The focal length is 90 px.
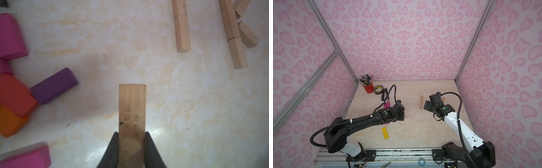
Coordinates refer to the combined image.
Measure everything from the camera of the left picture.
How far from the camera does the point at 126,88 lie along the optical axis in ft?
0.273

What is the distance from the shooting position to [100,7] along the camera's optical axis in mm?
188

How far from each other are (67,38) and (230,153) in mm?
428

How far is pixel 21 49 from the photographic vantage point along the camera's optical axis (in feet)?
0.473

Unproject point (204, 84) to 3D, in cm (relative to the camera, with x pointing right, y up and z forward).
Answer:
(17.6, -0.3, 22.7)

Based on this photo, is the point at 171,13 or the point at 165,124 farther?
the point at 171,13

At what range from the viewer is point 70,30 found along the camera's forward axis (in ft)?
0.568

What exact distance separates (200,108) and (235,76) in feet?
0.454

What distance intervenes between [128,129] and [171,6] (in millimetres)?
272

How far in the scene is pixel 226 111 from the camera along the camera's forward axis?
0.768 feet

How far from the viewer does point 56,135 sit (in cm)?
15.5

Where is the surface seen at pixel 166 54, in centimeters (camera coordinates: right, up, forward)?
(7.8, 6.1, 21.1)

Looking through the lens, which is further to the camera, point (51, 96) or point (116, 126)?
point (116, 126)

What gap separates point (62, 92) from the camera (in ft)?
0.503

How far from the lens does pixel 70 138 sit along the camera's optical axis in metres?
0.159

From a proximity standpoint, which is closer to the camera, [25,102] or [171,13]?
[25,102]

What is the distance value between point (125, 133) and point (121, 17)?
0.674 feet
